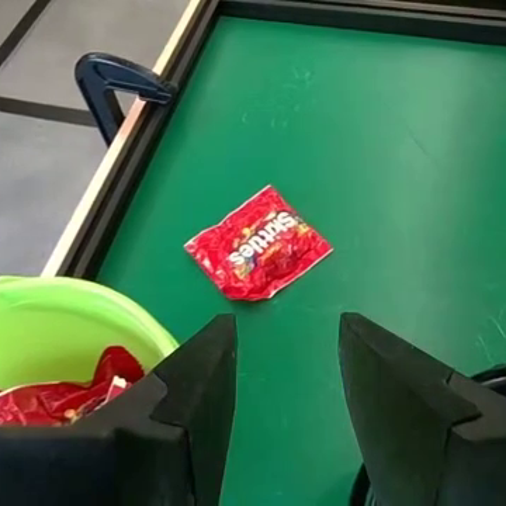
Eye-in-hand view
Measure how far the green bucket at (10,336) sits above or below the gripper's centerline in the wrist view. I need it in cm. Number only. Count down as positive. 5.9
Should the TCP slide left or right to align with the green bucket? left
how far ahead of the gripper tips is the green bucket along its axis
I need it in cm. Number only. 10.3
